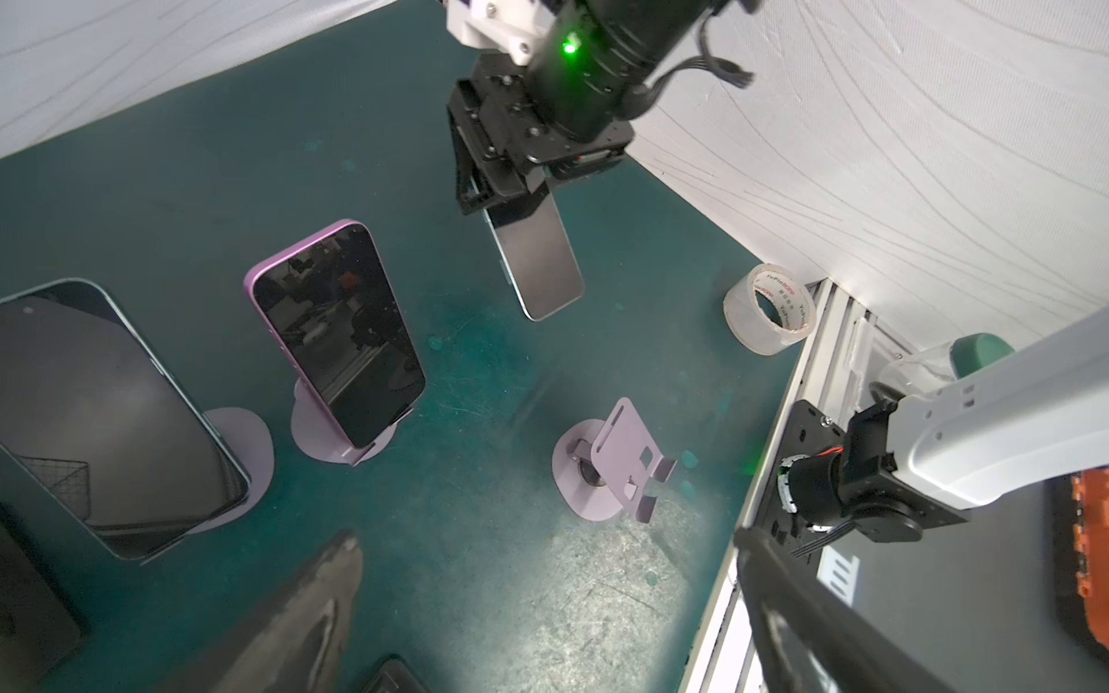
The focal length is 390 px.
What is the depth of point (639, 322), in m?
0.452
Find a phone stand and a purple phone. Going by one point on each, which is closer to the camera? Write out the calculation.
Phone stand: at (618, 468), depth ≈ 29.9 cm
Purple phone: at (335, 335), depth ≈ 23.5 cm
Compare the depths: 23.5 < 29.9
Answer: purple phone
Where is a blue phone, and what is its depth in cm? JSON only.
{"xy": [101, 413], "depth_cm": 20.9}
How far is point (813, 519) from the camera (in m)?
0.378
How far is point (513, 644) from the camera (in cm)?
30.3
